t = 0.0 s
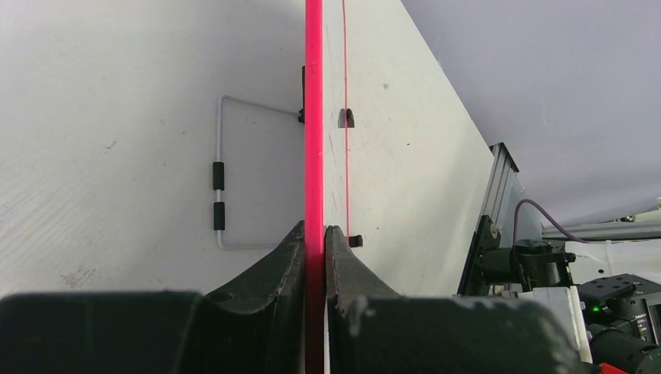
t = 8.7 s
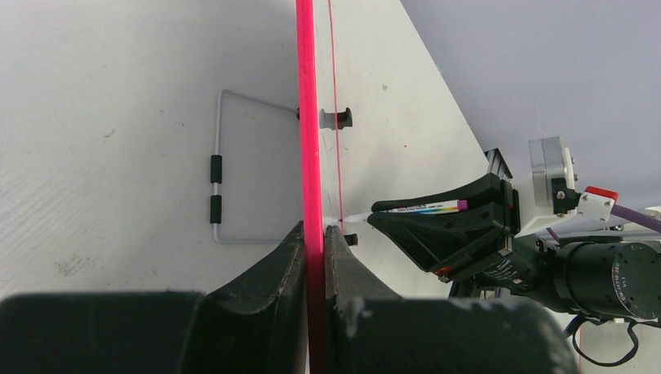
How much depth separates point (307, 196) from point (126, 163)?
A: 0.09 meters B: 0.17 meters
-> B
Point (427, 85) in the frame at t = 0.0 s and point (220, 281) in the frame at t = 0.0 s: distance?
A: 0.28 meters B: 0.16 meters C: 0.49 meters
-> C
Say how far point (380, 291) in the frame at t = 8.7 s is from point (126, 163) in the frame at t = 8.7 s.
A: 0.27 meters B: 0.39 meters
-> A
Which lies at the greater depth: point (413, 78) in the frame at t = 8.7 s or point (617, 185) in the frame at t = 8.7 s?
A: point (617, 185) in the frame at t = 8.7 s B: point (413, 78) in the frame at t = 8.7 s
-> A
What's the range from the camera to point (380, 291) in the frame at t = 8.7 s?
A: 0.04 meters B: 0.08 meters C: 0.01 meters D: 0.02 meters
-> B
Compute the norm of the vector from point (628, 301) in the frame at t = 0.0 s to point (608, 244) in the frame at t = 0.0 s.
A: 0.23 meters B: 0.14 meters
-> A
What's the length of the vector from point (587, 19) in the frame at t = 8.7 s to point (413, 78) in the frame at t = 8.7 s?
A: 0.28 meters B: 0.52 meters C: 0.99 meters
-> A
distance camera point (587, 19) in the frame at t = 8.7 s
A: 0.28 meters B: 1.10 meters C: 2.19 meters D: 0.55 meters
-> D
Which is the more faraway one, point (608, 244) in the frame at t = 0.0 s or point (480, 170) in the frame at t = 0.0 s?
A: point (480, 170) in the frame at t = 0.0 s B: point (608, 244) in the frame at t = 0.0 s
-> A
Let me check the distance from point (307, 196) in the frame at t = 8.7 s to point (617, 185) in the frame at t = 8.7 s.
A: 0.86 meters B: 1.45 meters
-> A
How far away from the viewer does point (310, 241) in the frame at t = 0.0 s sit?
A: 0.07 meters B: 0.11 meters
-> B
